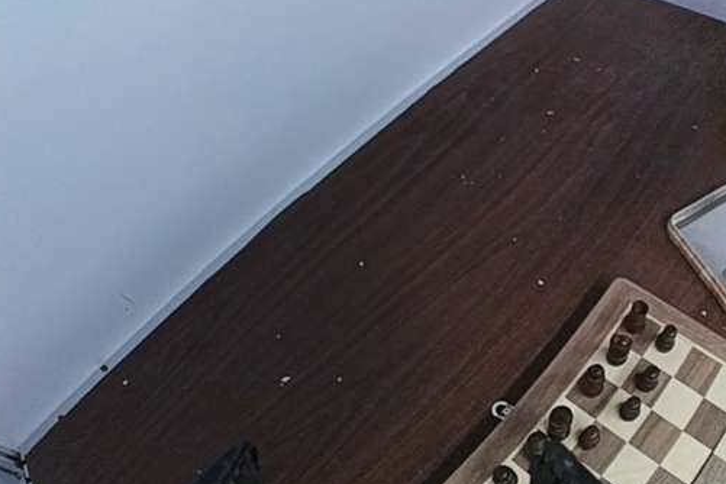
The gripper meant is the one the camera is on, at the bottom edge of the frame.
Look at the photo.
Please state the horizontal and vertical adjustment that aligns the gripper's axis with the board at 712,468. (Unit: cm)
Go 22.2 cm to the right and 18.2 cm down.
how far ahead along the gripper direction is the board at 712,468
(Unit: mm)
Estimated 103 mm.
